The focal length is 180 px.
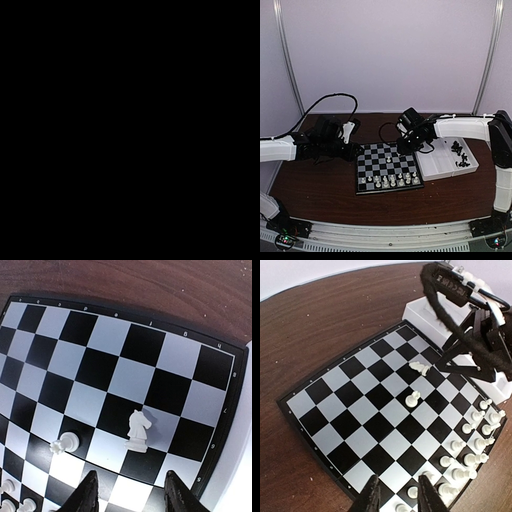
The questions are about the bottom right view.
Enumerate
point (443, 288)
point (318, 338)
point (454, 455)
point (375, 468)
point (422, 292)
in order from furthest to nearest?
point (422, 292) → point (318, 338) → point (454, 455) → point (375, 468) → point (443, 288)

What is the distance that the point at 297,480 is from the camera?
0.645 feet

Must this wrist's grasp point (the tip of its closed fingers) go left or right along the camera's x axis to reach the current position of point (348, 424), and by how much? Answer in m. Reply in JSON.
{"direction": "left", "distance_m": 0.057}

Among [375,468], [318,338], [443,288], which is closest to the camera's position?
[443,288]

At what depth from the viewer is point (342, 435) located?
0.728 feet

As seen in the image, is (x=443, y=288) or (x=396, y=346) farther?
(x=396, y=346)

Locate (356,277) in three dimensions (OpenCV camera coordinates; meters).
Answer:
(-0.085, -0.297, 0.418)

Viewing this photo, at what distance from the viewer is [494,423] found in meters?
0.265

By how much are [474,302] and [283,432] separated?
0.296 metres

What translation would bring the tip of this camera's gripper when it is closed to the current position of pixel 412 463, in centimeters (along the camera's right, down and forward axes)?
(2.7, 4.8, 12.7)

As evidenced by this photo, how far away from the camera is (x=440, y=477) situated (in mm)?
214

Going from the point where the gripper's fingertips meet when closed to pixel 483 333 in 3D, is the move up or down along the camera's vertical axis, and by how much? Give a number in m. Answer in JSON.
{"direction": "up", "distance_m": 0.110}

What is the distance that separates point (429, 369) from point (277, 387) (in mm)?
255

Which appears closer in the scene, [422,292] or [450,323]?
[450,323]

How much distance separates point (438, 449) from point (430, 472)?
0.120ft

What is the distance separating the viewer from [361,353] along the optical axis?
28.4cm

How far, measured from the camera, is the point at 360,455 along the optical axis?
213 millimetres

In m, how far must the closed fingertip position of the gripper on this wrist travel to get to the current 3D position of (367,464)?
0.130

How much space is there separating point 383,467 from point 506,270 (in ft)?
2.464

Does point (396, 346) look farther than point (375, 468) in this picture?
Yes

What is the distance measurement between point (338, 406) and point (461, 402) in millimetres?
194

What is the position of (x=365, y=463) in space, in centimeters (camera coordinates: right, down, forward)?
(-2.7, 9.8, 21.0)

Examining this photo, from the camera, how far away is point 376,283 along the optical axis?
0.413 m

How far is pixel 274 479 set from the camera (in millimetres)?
190

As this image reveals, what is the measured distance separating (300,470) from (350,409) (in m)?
0.113

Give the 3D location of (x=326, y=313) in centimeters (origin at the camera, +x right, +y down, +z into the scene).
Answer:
(-12.5, -15.0, 33.6)

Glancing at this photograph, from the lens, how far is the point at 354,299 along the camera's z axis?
0.370 m
